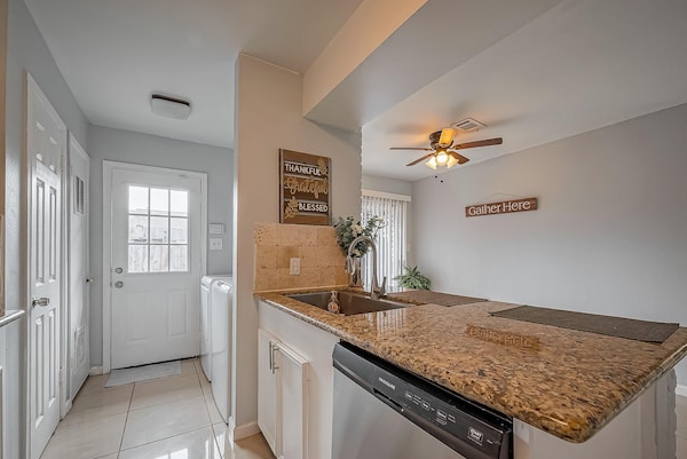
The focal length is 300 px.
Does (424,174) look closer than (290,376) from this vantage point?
No

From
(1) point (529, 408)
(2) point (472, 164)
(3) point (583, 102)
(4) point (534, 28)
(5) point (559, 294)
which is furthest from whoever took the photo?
(2) point (472, 164)

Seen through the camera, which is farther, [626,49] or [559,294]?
[559,294]

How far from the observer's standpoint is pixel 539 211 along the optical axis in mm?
3643

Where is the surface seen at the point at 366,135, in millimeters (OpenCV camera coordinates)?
(258, -1056, 3391)

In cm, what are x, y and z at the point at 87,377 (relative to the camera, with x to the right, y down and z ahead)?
(-237, 136, 276)

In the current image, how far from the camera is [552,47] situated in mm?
1881

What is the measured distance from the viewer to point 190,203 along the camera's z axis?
3336 mm

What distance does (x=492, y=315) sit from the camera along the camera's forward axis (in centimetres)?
128

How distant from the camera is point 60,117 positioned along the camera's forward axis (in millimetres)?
2012

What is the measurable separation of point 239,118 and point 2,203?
1.19 m

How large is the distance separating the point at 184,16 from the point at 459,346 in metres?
2.01

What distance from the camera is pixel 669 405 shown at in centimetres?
99

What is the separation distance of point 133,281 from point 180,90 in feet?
6.39

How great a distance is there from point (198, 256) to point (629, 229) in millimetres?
4358

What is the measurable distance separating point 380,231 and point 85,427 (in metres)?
4.18

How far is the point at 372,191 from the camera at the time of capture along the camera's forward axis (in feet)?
16.5

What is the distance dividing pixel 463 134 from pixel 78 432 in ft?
13.4

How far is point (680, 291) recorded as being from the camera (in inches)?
104

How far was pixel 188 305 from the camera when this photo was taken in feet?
10.7

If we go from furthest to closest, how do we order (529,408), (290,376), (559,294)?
(559,294) > (290,376) > (529,408)

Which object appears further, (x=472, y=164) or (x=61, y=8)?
(x=472, y=164)

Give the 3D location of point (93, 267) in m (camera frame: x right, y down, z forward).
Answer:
(-2.41, 0.36, 2.86)
